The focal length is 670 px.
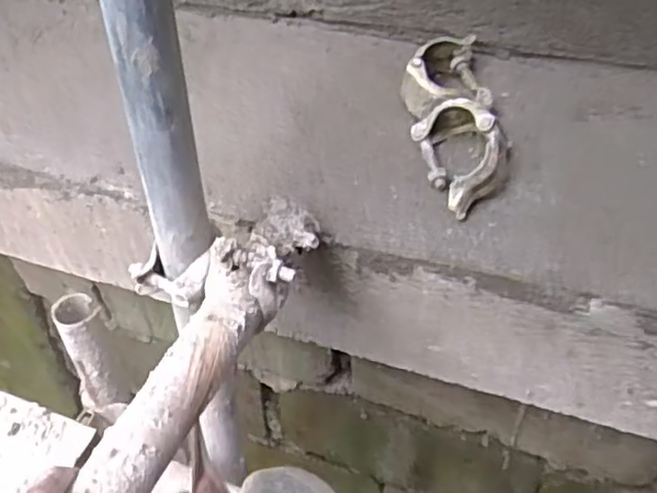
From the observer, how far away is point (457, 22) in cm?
71.0

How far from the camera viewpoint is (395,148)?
2.229 ft

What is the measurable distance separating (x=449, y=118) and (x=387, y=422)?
48.8cm

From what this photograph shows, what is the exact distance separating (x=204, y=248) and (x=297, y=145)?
18.4 cm

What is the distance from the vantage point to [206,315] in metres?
0.528

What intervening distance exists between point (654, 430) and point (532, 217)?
255 millimetres

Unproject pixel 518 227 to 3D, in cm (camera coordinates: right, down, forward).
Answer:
(17.0, -1.6, 63.4)

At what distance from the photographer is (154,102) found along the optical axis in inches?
18.37

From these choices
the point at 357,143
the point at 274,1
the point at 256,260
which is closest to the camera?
the point at 256,260

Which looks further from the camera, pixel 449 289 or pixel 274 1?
pixel 274 1

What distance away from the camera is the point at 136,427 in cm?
44.7

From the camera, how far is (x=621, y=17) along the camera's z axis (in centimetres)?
66.1

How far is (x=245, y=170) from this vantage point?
0.699 meters

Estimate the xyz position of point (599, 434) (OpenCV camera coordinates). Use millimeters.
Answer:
(315, 221, 813)

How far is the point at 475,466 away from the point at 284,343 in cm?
33.3

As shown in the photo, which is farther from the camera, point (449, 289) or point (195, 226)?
point (449, 289)

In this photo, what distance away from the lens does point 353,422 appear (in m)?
1.013

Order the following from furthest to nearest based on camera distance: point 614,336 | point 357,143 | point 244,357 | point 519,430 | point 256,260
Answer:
1. point 244,357
2. point 519,430
3. point 357,143
4. point 614,336
5. point 256,260

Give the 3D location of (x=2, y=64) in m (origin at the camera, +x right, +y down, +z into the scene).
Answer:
(-0.411, -0.229, 0.819)

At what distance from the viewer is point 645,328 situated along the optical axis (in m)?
0.596

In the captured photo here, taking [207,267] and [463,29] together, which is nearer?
[207,267]

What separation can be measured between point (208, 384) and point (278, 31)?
1.458ft

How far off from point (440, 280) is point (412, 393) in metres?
0.333
